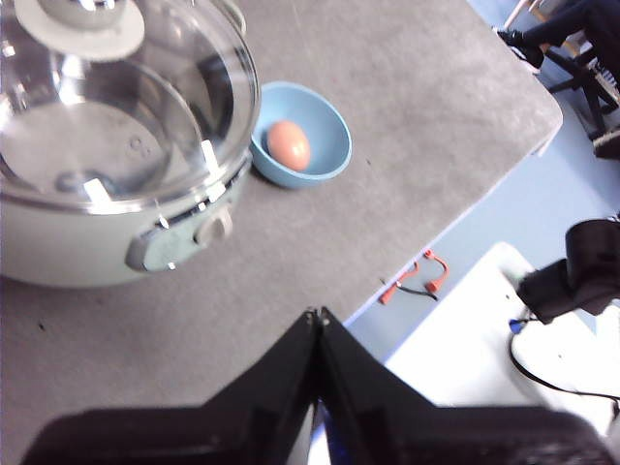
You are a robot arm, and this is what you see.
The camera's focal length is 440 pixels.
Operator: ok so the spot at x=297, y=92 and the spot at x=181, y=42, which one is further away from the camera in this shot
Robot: The spot at x=297, y=92
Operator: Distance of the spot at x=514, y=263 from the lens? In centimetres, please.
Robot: About 58.6 centimeters
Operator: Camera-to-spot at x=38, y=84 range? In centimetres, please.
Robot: About 36.4 centimeters
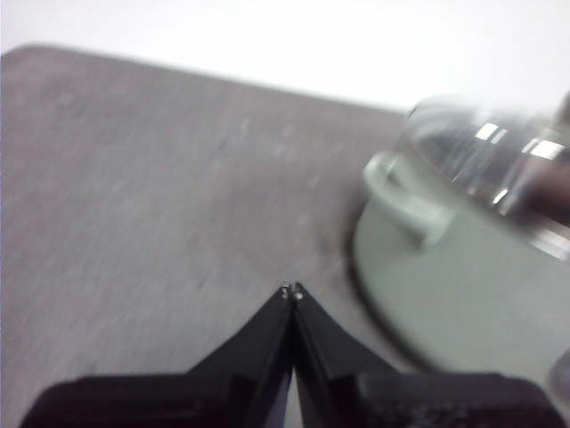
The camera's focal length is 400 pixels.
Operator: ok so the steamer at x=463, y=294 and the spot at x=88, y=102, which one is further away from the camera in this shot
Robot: The spot at x=88, y=102
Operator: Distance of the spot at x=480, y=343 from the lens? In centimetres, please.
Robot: About 25.2 centimeters
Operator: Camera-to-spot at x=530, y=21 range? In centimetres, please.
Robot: About 73.1 centimeters
